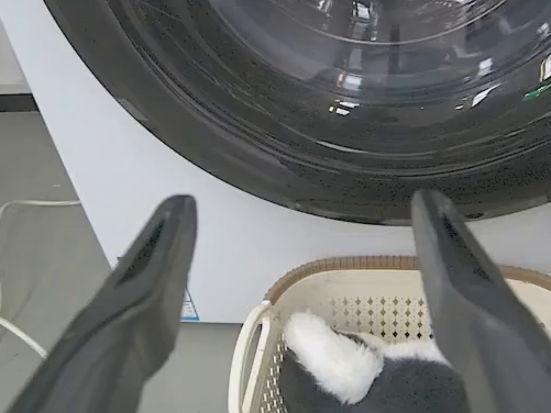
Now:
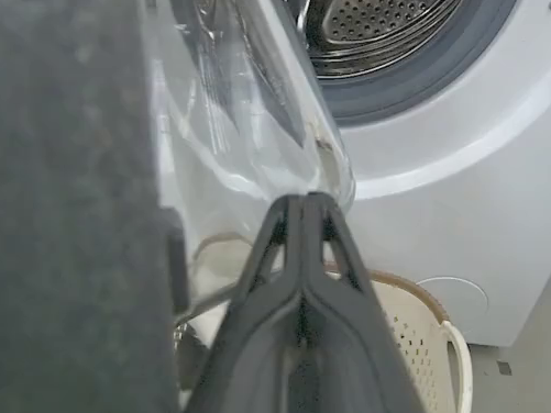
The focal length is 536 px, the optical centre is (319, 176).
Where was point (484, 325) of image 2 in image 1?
out of view
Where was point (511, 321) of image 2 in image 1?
out of view
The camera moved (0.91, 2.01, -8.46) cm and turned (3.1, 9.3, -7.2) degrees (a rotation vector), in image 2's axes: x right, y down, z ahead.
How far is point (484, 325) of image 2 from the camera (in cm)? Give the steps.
In image 1: out of view, so can't triangulate
Depth: about 66.1 cm
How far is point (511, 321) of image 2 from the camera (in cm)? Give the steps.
In image 1: out of view, so can't triangulate
Depth: about 65.6 cm
